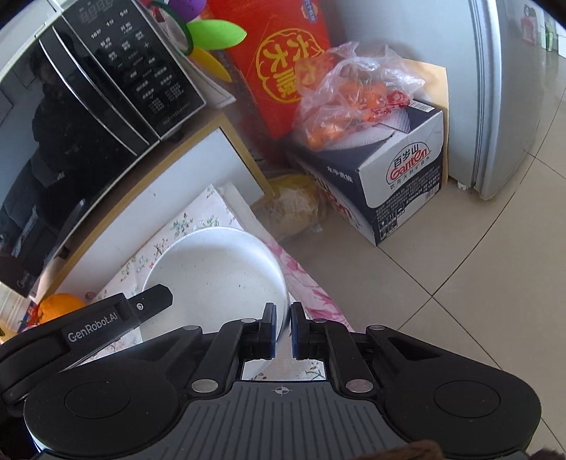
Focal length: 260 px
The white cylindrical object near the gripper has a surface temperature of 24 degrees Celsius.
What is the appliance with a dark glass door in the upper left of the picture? A microwave oven
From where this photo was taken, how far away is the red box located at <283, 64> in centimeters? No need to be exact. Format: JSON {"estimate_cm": 42}
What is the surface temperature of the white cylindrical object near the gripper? The surface temperature of the white cylindrical object is 24 degrees Celsius.
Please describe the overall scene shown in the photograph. The photograph looks down on an indoor area with a tiled floor, where a white cylindrical object stands near a black gripper on a surface with a floral covering. Household items, including boxes and a plastic bag with orange contents, are gathered beyond it. A large silver-grey appliance or cabinet stands near the top of the view.
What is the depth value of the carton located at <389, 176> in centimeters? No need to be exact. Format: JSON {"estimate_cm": 44}
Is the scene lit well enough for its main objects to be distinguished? Yes, the scene is lit well enough for its main objects to be distinguished clearly.
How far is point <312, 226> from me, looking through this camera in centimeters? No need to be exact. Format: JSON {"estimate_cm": 64}
